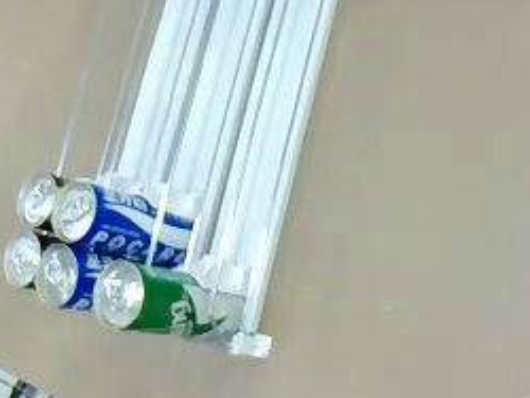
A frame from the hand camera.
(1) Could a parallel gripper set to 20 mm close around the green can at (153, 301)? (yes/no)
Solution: No
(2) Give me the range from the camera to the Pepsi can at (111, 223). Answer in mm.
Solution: About 608 mm
